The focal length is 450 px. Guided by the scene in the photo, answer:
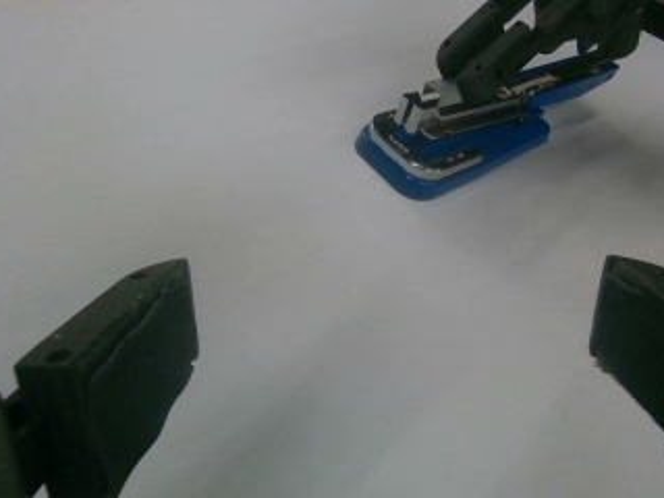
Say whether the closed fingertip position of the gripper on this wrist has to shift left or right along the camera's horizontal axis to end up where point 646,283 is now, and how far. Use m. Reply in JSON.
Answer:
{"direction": "right", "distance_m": 0.041}

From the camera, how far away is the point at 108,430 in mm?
66

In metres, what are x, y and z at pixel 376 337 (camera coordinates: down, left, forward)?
(0.035, -0.018, 0.176)

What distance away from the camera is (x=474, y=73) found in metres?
0.214

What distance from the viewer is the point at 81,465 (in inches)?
2.49

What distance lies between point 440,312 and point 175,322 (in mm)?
130

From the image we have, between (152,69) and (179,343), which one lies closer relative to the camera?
(179,343)

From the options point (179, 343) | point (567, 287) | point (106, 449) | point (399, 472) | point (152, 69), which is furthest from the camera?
point (152, 69)

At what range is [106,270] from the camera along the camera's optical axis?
17.4cm

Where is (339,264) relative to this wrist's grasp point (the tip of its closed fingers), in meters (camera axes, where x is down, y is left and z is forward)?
(-0.001, 0.011, 0.084)

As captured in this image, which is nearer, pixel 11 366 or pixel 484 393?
pixel 11 366

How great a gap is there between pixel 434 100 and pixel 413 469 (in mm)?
172

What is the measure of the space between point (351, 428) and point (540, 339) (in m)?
0.094

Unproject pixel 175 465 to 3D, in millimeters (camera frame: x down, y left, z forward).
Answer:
(65, 47, 136)

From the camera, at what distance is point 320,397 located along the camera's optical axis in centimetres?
15.7

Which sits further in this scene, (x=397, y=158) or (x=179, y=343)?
(x=397, y=158)

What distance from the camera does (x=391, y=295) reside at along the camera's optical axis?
0.191 metres

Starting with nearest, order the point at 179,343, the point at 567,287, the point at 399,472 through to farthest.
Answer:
1. the point at 179,343
2. the point at 399,472
3. the point at 567,287

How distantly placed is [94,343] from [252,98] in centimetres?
22.5

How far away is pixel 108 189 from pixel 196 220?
1.61 inches

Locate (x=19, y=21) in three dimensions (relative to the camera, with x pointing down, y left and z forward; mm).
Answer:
(-135, 185, 273)

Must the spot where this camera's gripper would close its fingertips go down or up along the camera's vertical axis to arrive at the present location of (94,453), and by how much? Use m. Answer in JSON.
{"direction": "down", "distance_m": 0.021}

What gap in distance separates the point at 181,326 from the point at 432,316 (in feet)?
0.404

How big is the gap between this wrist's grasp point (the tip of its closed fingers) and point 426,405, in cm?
7.2

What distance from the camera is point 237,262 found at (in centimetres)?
18.8

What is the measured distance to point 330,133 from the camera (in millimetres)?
258

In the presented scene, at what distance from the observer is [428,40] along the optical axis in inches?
14.38
